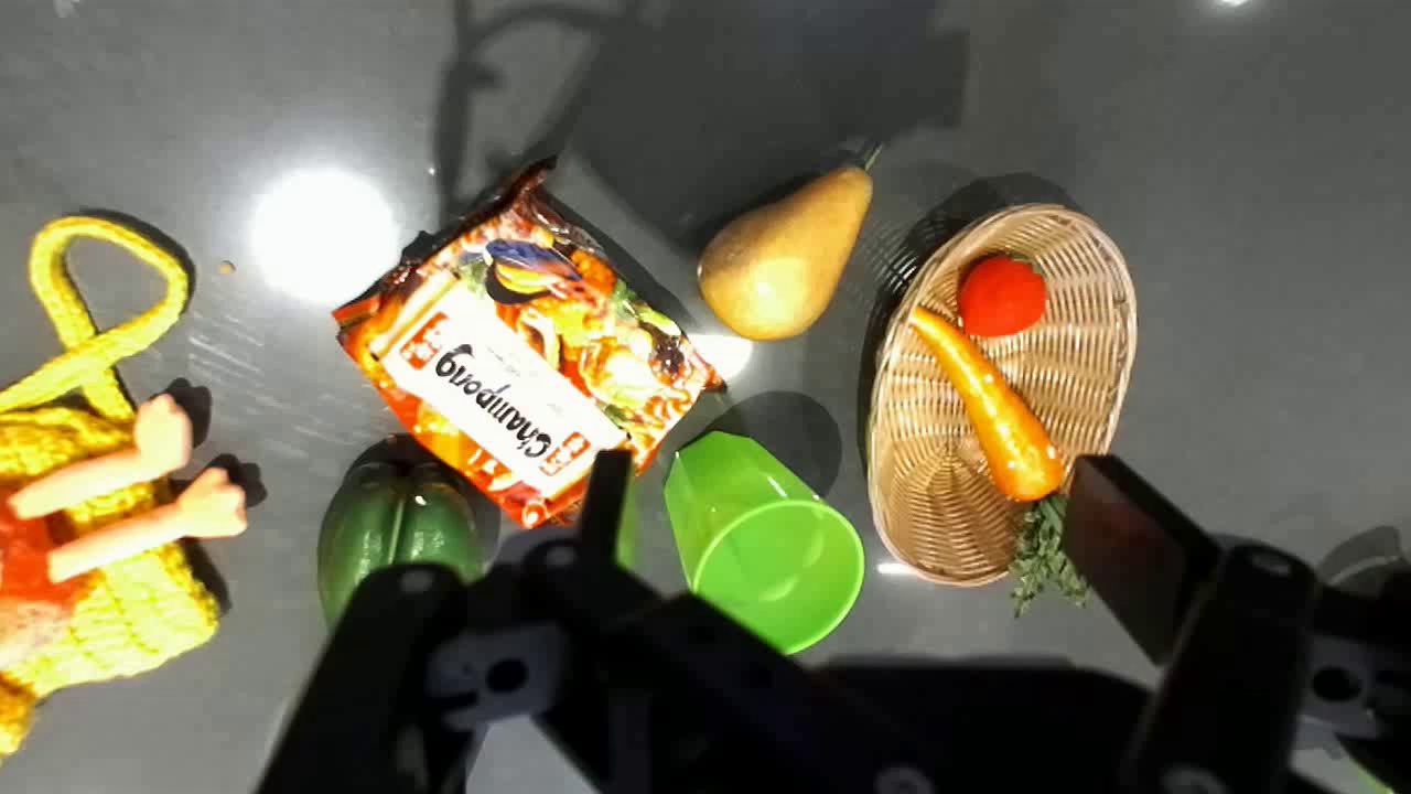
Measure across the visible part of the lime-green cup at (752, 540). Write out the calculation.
True size ≈ 12.6 cm
Endpoints: (669, 469), (845, 620)
Size in pixels = sqrt((845 - 669)^2 + (620 - 469)^2) = 232 px
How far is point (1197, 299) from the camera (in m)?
0.54
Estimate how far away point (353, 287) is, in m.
0.39
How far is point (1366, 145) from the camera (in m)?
0.53
